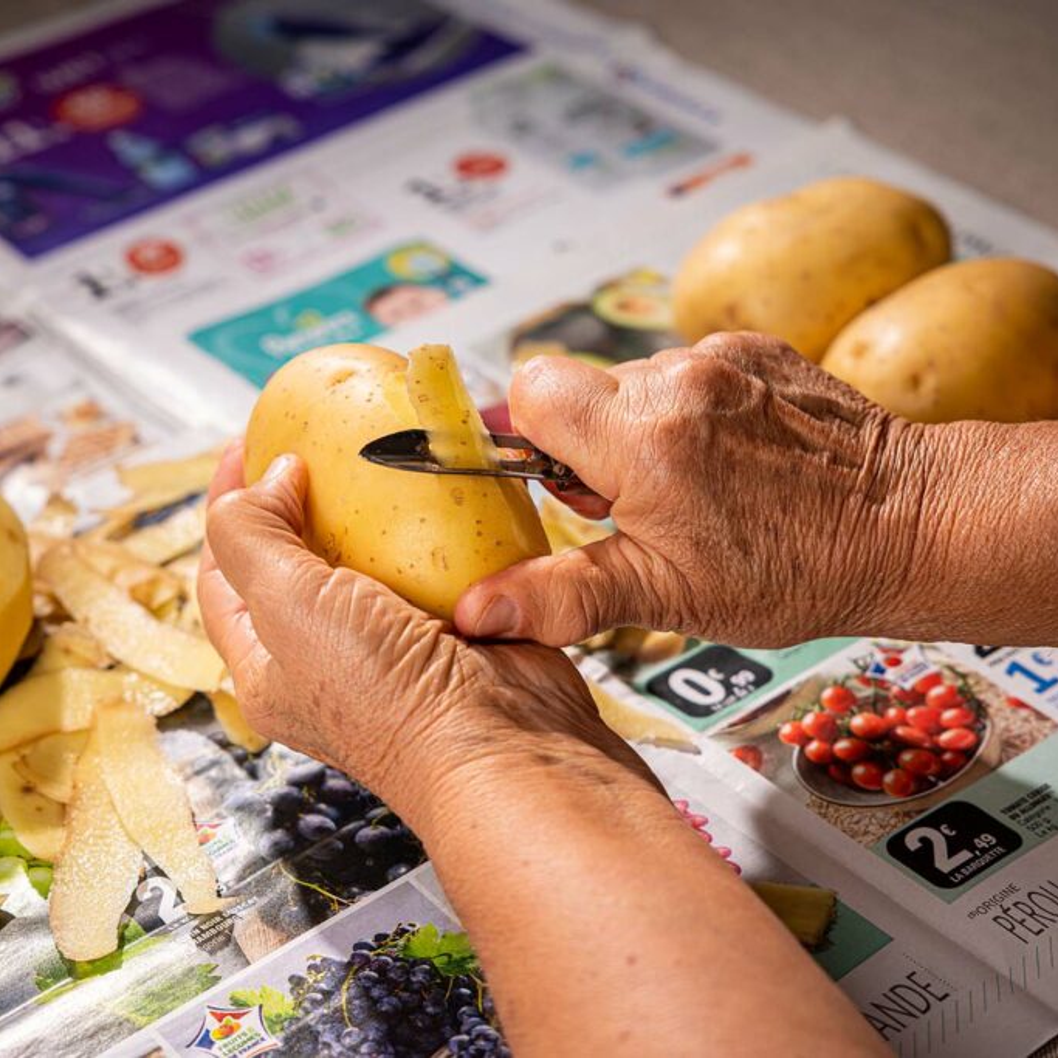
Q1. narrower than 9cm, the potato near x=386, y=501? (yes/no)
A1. Yes

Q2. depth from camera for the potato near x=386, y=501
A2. 63.3cm

